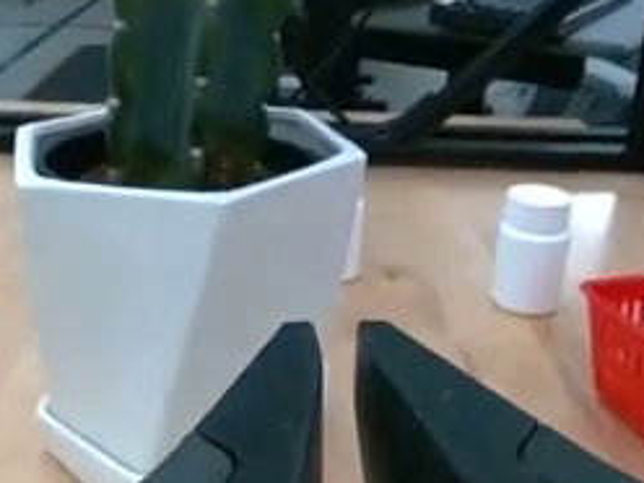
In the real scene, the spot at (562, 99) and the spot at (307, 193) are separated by 84 centimeters, point to point.
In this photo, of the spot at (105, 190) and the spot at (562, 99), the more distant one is the spot at (562, 99).
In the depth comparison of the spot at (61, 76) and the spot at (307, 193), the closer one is the spot at (307, 193).
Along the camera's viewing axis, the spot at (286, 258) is 30 centimeters out.
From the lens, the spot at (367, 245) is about 60 centimeters away.
